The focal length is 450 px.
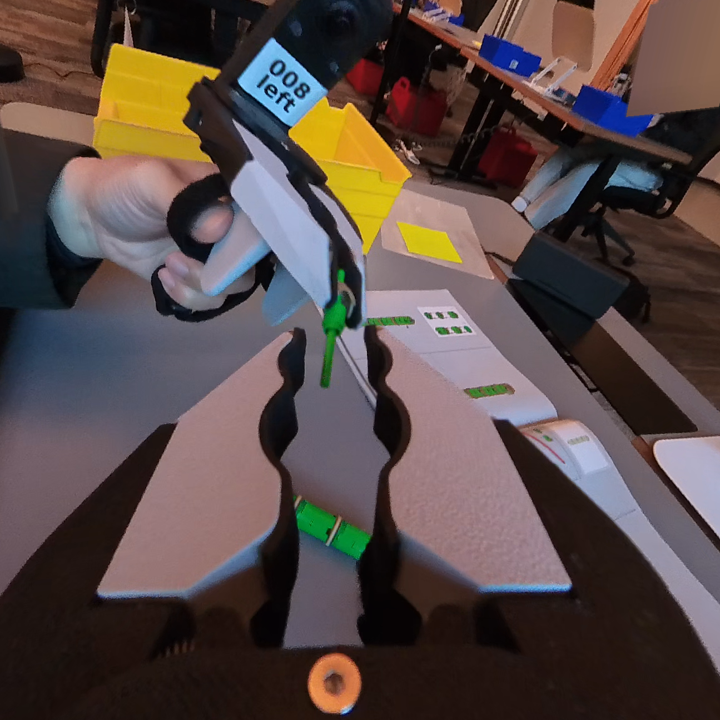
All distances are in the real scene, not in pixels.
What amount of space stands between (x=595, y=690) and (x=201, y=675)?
0.05 metres

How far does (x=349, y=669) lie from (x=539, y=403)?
0.40 m

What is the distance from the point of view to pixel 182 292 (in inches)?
9.47

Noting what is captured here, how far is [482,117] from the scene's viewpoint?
319.8 cm

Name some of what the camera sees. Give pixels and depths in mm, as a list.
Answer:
- thin green rod [327, 354]: 159 mm
- short green bamboo segment [331, 530]: 249 mm

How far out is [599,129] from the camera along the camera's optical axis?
6.467 ft

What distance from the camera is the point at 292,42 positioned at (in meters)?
0.23

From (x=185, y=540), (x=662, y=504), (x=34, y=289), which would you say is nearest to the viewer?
(x=185, y=540)

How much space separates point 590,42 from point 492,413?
239.3cm

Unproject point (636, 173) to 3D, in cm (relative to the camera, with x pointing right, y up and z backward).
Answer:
(148.3, 99.7, -251.3)

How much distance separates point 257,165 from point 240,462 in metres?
0.13

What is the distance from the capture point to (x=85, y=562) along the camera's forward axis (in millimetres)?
65

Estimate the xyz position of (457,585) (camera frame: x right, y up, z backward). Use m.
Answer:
(0.014, -0.033, -0.064)

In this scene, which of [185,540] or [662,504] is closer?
[185,540]

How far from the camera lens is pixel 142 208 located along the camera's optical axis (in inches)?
8.84

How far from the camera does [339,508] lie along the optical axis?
0.28 m

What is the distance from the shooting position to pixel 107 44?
1.64m
